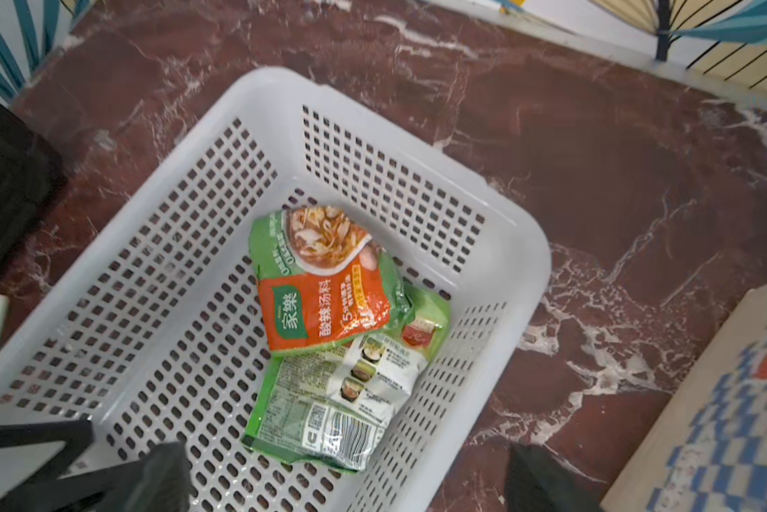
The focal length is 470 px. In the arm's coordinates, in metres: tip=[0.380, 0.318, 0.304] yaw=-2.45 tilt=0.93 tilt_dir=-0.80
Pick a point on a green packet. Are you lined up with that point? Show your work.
Green packet: at (334, 394)
Going straight down, the gripper lands at: (384, 454)
Offset right in the picture: about -0.036 m
Offset up in the picture: about 0.038 m
Picture right, in the arm's axes = (cos(yaw), sin(yaw)) = (cos(-2.45), sin(-2.45)) = (-0.770, -0.638)
Picture up, in the arm's axes = (-sin(yaw), cos(yaw)) = (0.638, -0.770)
Move = offset right * picture right + offset up * picture up = -0.036 * (-0.770, -0.638) + 0.038 * (0.638, -0.770) = (0.052, -0.006) m
New position = tip + move = (0.380, 0.318) + (0.052, -0.006) = (0.432, 0.312) m
Distance to move = sqrt(0.052^2 + (-0.006)^2) = 0.052 m
Lined up (within 0.02 m)? 0.052 >= 0.02, so no
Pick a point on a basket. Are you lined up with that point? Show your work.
Basket: at (136, 351)
Going straight down, the gripper lands at: (384, 454)
Offset right in the picture: about -0.203 m
Offset up in the picture: about 0.070 m
Picture right, in the arm's axes = (cos(yaw), sin(yaw)) = (cos(-2.45), sin(-2.45)) = (-0.770, -0.638)
Picture up, in the arm's axes = (-sin(yaw), cos(yaw)) = (0.638, -0.770)
Move = offset right * picture right + offset up * picture up = -0.203 * (-0.770, -0.638) + 0.070 * (0.638, -0.770) = (0.201, 0.076) m
New position = tip + move = (0.380, 0.318) + (0.201, 0.076) = (0.581, 0.394) m
Distance to move = sqrt(0.201^2 + 0.076^2) = 0.215 m
Lined up (within 0.02 m)? 0.215 >= 0.02, so no
